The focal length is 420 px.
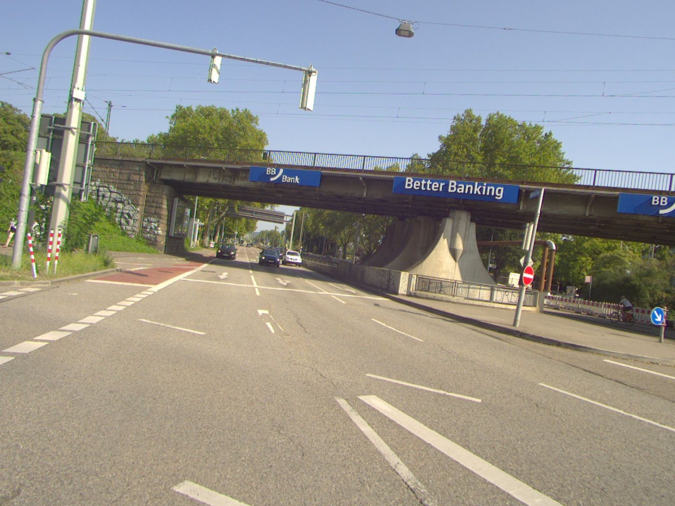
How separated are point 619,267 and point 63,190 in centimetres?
3989

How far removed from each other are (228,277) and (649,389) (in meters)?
17.2

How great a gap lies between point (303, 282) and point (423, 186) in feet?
27.2

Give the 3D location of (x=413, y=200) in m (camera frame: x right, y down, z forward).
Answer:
(4.45, -2.93, 24.54)

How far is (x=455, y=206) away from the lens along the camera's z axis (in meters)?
23.6

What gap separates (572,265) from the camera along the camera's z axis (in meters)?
53.4

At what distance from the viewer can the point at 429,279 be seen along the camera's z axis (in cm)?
1960

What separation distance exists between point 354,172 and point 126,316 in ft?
64.3

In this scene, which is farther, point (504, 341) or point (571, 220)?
point (571, 220)

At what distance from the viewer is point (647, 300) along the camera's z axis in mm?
31837

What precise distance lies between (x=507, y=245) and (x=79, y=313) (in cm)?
4457

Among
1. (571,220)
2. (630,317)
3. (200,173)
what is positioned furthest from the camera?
(200,173)

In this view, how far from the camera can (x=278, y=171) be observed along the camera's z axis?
26732 millimetres

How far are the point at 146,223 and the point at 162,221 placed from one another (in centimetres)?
137

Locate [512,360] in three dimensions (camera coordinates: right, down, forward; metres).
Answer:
(3.46, 2.05, 8.13)

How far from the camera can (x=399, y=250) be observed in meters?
27.8

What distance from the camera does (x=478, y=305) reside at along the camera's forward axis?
19.0 m

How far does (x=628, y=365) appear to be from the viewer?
9.17 meters

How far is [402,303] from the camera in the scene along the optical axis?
18204 millimetres

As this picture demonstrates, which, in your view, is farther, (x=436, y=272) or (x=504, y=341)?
(x=436, y=272)

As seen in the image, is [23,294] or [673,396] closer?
[673,396]

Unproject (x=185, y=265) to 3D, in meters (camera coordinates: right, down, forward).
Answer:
(-9.07, 0.74, 26.29)

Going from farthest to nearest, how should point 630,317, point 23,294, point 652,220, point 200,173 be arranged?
1. point 200,173
2. point 630,317
3. point 652,220
4. point 23,294
